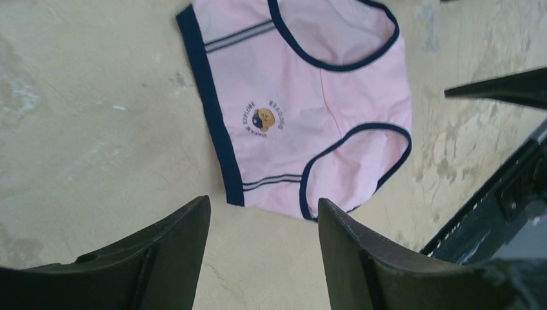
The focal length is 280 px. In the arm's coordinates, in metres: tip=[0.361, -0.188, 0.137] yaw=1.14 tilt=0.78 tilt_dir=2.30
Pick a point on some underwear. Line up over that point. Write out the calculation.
Underwear: at (298, 61)
Going straight down, the gripper lands at: (222, 168)
Gap right in the image ≈ 0.079 m
Gap up in the image ≈ 0.100 m
Image right, in the arm's axes = (cos(yaw), sin(yaw)) = (cos(1.14), sin(1.14)) = (0.418, 0.909)
Image up, in the arm's axes = (-sin(yaw), cos(yaw)) = (-0.909, 0.418)
Move = gap right · image right + gap up · image up = 0.079 · (0.418, 0.909) + 0.100 · (-0.909, 0.418) = (-0.058, 0.114) m
New position = tip + move = (0.361, -0.188) + (-0.058, 0.114) = (0.303, -0.074) m
Distance to move = √((-0.058)² + 0.114²) = 0.128 m
Already lined up (within 0.02 m)? 0.128 ≥ 0.02, so no
